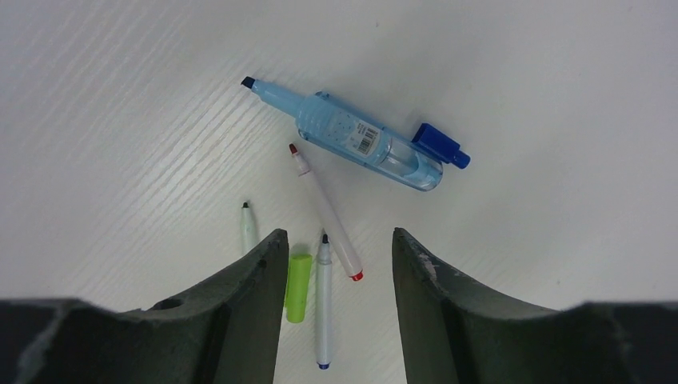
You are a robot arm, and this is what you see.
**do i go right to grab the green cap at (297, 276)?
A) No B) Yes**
A

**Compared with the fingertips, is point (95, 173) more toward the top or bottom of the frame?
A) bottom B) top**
B

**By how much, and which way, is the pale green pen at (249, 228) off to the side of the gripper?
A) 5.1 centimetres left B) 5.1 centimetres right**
A

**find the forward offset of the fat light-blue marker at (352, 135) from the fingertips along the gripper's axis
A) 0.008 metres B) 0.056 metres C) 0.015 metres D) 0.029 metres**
B

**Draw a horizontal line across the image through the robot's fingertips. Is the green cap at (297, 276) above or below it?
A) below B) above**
A

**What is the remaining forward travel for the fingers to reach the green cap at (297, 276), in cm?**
0.8 centimetres

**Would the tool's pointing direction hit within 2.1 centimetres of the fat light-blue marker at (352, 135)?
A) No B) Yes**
B

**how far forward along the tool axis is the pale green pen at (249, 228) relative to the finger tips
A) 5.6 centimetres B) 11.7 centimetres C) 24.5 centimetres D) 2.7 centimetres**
D

